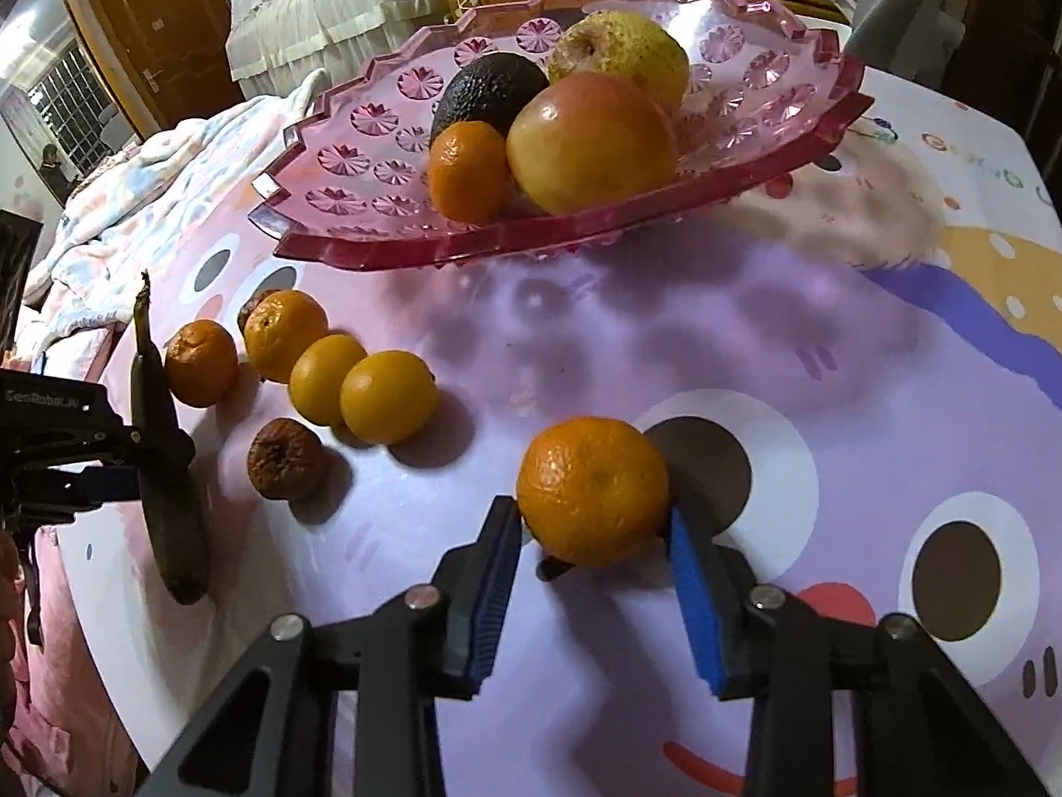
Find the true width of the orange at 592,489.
38 mm
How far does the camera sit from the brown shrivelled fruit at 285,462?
140 mm
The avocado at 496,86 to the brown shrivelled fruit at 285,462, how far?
192 mm
